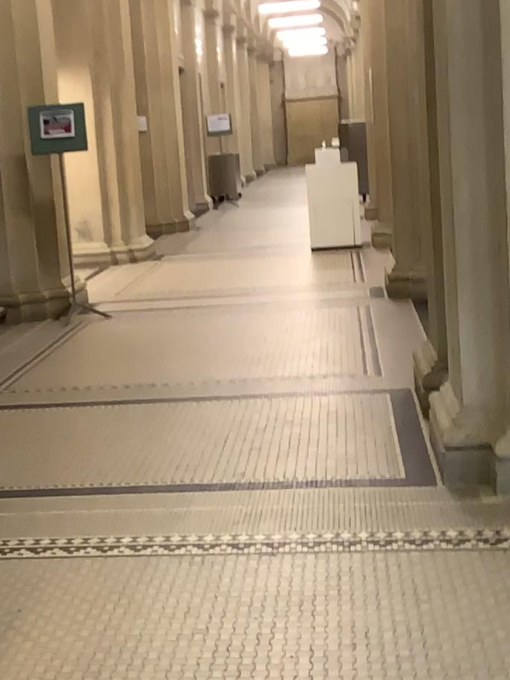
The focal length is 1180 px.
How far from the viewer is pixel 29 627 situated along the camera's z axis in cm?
362

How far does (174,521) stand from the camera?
4.57m

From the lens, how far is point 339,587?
3.82 m

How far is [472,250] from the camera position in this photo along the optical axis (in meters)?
4.65

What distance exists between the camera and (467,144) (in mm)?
4563

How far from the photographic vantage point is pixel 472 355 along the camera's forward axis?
4.73 m

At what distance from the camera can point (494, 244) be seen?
4609 millimetres
